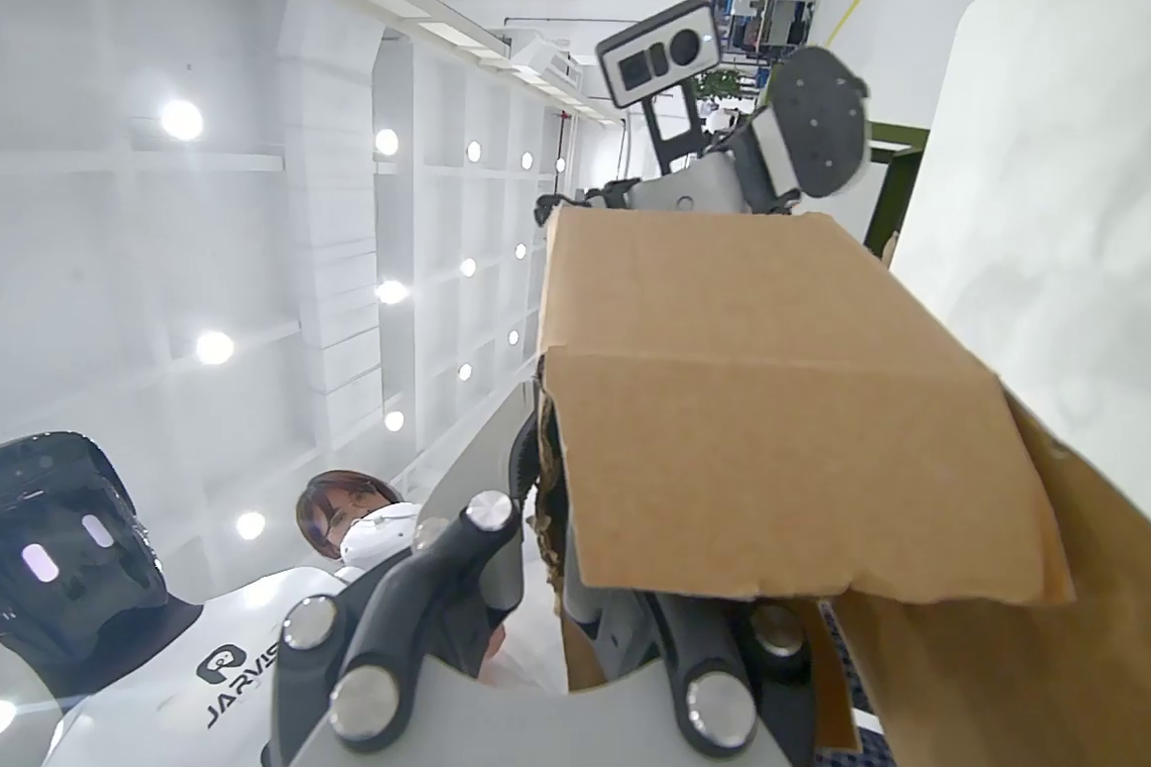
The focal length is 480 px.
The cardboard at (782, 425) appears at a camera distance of 7.5 cm.
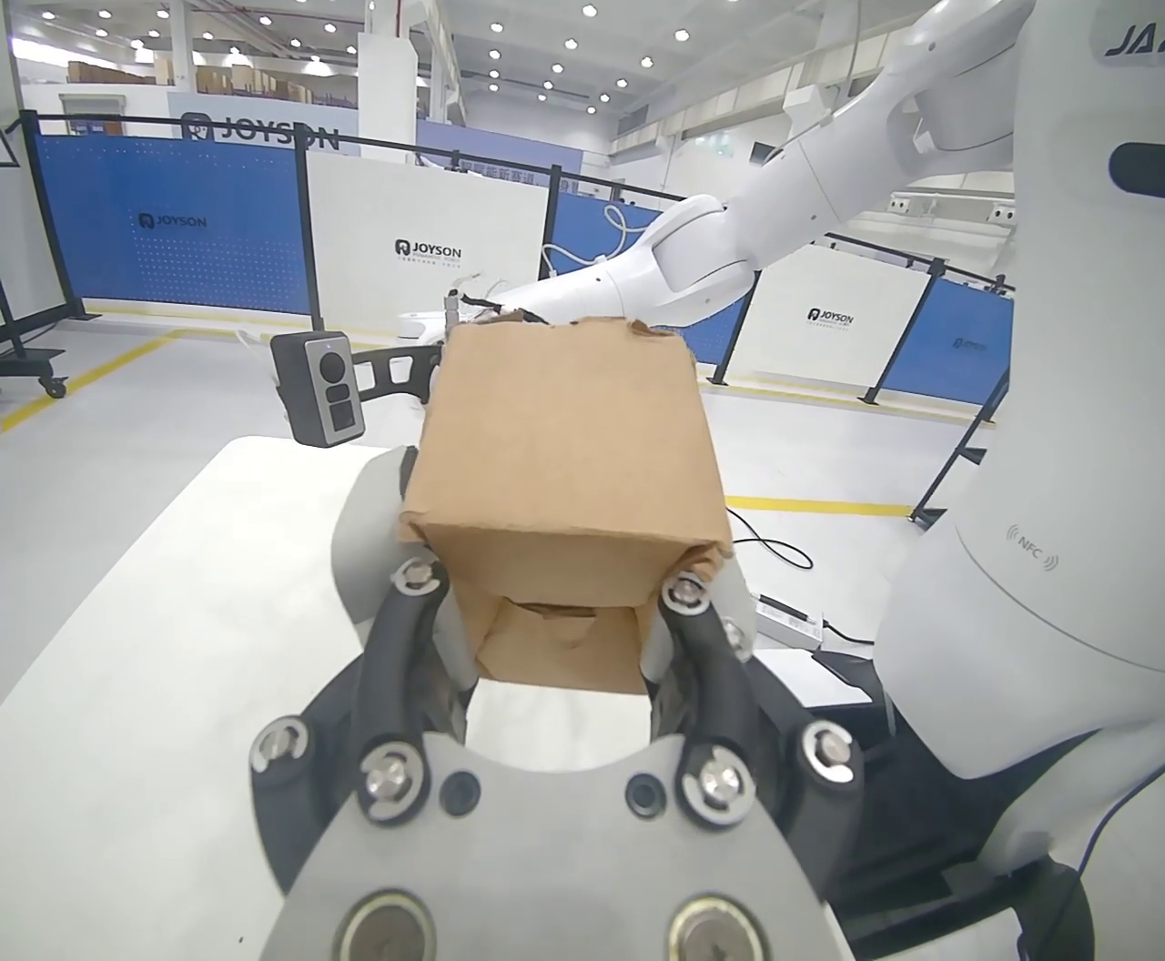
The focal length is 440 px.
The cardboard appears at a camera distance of 9.6 cm.
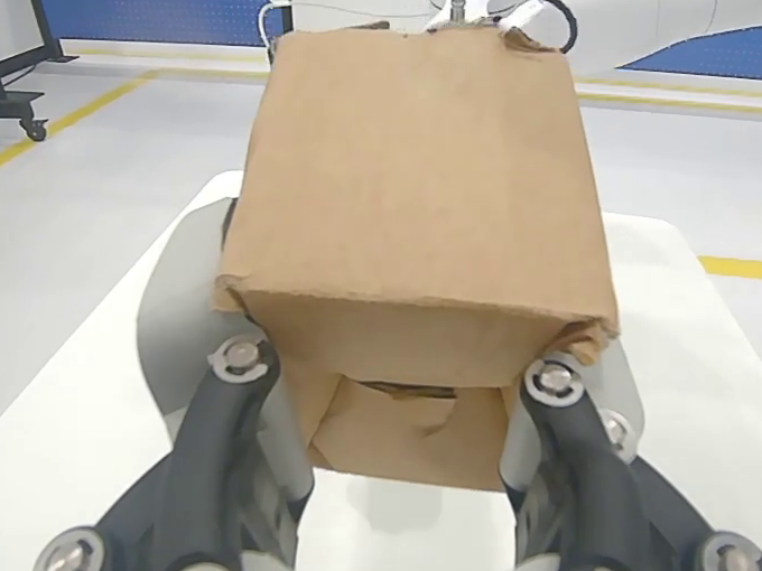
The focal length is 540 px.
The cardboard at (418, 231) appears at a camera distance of 9.1 cm.
